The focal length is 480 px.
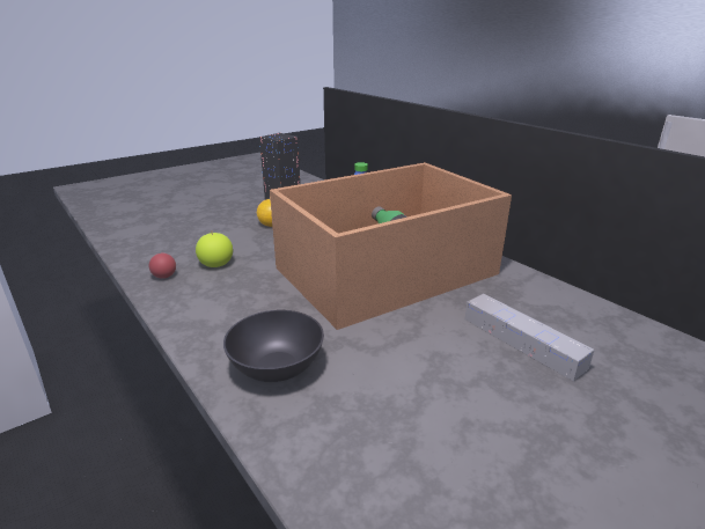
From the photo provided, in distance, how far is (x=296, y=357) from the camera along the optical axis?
0.73 m

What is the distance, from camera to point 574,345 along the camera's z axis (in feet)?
2.29

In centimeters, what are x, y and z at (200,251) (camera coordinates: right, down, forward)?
(-30.5, -2.6, 96.2)

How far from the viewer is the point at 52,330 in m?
2.19

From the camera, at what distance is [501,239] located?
3.054ft

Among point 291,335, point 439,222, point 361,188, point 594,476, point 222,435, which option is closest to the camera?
point 594,476

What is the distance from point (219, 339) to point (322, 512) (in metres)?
0.36

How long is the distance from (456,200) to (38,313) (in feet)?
7.23

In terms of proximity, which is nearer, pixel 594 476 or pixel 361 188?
pixel 594 476

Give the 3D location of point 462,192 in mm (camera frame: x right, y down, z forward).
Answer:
(230, -150, 992)

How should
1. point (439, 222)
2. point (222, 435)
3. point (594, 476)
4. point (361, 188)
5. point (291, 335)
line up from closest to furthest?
1. point (594, 476)
2. point (222, 435)
3. point (291, 335)
4. point (439, 222)
5. point (361, 188)

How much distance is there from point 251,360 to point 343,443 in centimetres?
20.8

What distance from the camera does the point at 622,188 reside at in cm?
110.5

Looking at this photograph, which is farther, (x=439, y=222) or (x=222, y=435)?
(x=439, y=222)

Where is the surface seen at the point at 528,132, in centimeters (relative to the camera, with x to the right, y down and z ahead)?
(46.6, -35.0, 125.7)

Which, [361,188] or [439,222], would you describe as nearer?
[439,222]

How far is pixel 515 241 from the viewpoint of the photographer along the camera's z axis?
1.39 metres

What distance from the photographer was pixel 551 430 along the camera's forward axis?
1.982ft

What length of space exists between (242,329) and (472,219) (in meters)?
0.45

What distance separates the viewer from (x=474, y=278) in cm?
93.5

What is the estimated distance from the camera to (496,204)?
881mm

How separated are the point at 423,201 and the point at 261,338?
54.7cm

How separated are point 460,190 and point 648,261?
501mm
